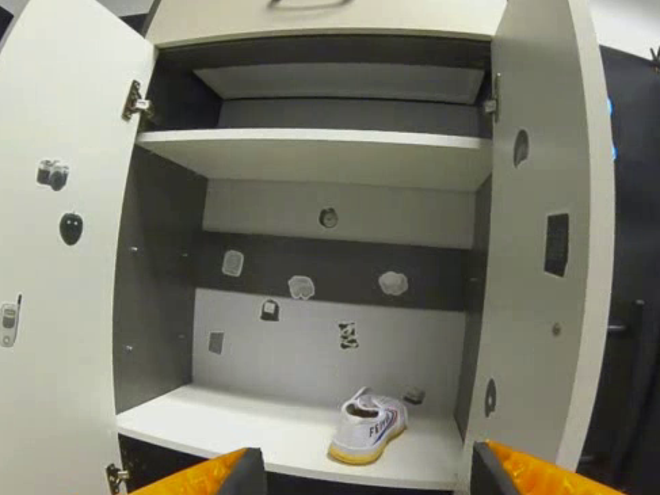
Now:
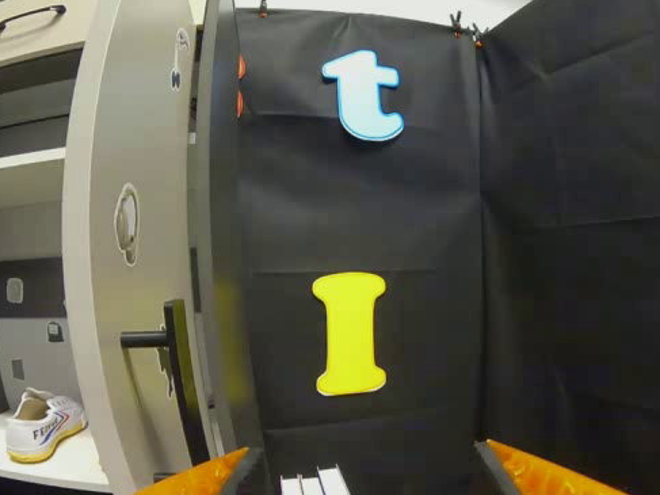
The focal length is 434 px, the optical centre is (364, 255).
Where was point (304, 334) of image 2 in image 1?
hidden
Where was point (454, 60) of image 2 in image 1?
[657, 94]
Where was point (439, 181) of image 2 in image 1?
[640, 213]
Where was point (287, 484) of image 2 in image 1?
hidden
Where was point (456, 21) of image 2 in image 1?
[656, 55]
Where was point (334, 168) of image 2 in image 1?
hidden
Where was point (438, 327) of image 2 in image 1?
[619, 353]
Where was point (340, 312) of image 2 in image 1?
hidden
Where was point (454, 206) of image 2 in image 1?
[650, 240]
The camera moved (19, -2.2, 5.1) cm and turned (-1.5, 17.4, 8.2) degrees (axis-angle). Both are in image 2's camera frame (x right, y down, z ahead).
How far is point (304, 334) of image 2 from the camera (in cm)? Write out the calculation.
Match in image 1: hidden, so can't triangulate
Depth by eye ≈ 100.8 cm
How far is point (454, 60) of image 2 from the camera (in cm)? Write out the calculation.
Match in image 1: (657, 94)
Lens distortion: too large to triangulate
Depth by eye ≈ 113.5 cm
